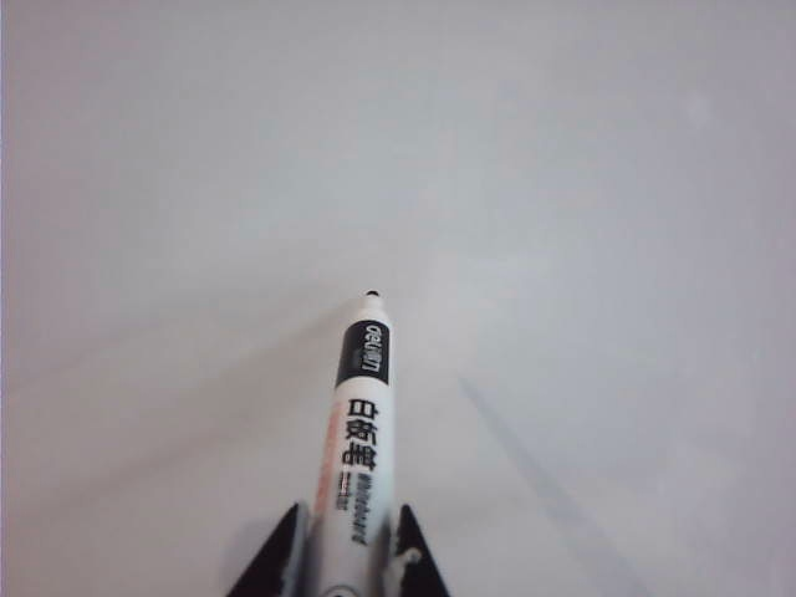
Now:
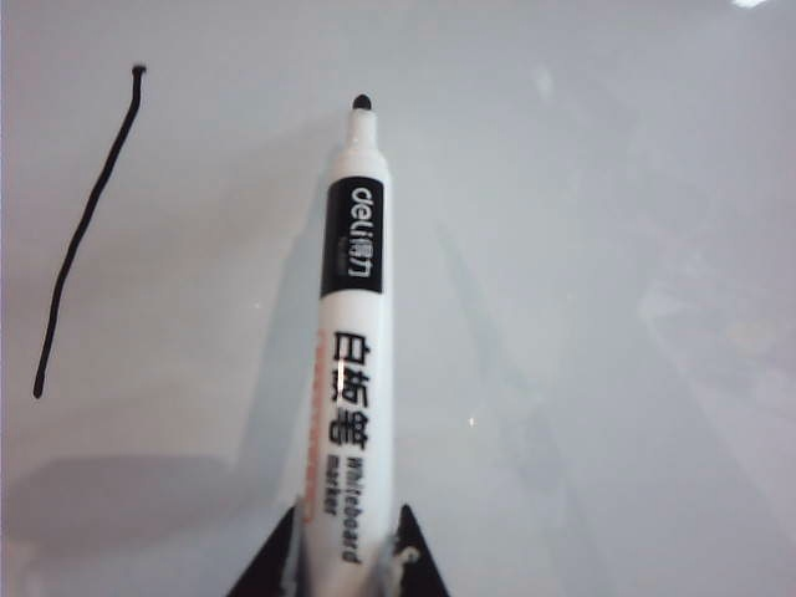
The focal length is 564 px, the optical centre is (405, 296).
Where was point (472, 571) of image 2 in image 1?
out of view
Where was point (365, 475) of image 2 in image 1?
moved
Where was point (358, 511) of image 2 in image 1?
moved
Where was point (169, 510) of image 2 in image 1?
out of view
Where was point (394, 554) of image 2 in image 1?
on the gripper
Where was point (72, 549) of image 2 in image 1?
out of view
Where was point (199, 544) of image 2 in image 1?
out of view
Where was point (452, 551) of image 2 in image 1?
out of view
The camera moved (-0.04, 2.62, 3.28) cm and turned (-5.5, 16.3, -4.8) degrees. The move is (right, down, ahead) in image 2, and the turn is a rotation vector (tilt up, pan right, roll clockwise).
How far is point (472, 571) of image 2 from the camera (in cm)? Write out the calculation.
Match in image 1: out of view, so can't triangulate
Estimated depth ~ 19.8 cm
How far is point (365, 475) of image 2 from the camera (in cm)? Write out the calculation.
Match in image 1: it moved, so can't triangulate
Estimated depth ~ 9.2 cm
